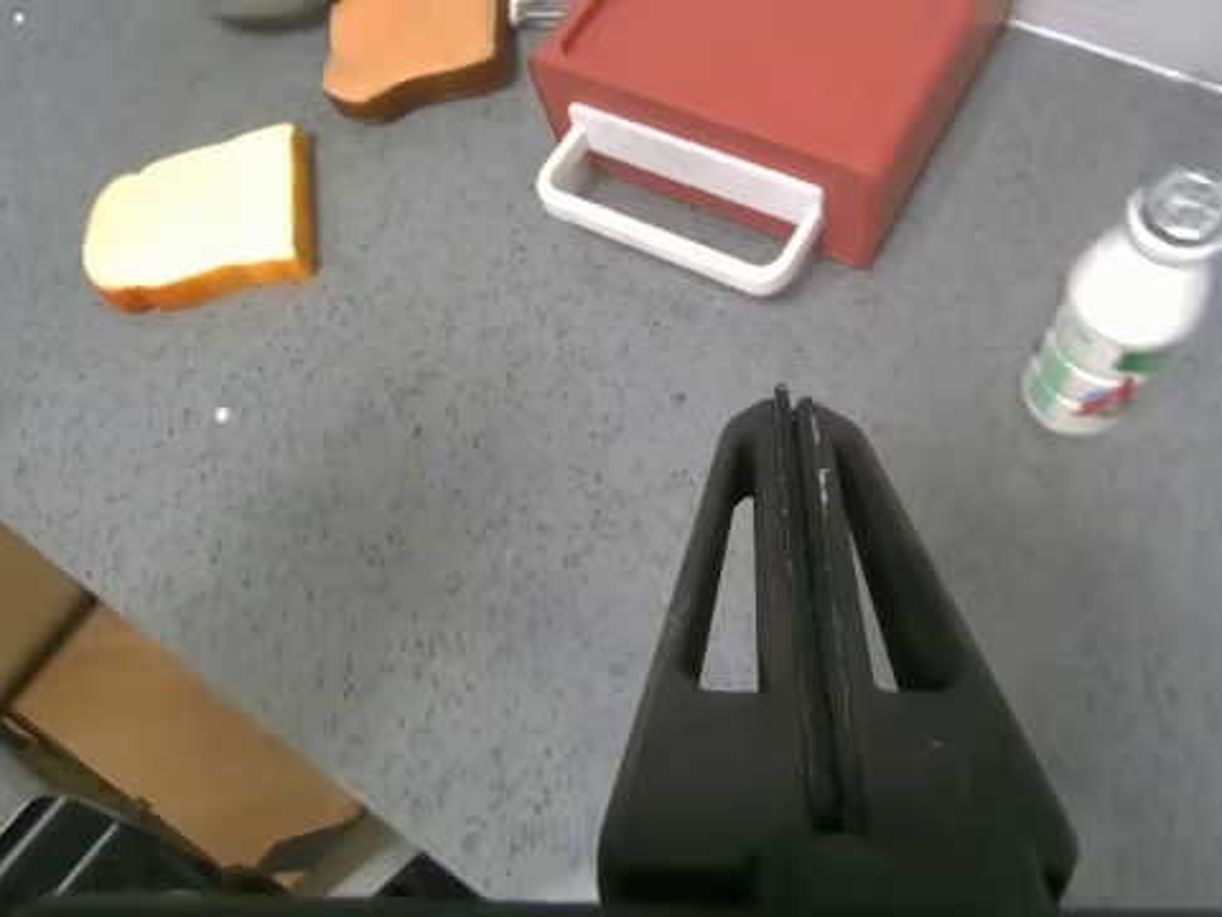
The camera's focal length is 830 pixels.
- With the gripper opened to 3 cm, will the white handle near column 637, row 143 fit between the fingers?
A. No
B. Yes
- A
